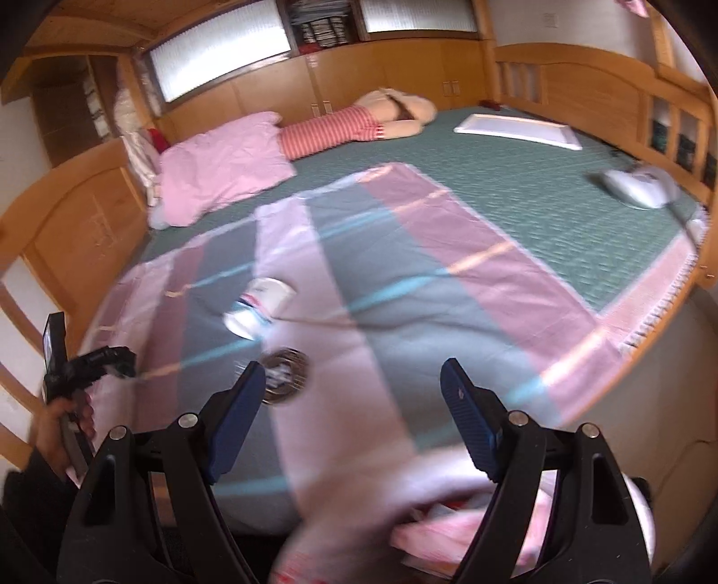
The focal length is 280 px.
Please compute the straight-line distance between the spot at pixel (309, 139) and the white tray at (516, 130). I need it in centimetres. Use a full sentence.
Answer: The straight-line distance between the spot at pixel (309, 139) and the white tray at (516, 130) is 83.1 cm.
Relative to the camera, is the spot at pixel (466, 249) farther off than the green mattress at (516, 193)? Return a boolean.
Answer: False
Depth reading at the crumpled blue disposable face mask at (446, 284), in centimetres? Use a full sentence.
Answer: I can't tell, because I don't see any crumpled blue disposable face mask.
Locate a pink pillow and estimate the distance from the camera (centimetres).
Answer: (225, 166), 79.8 cm
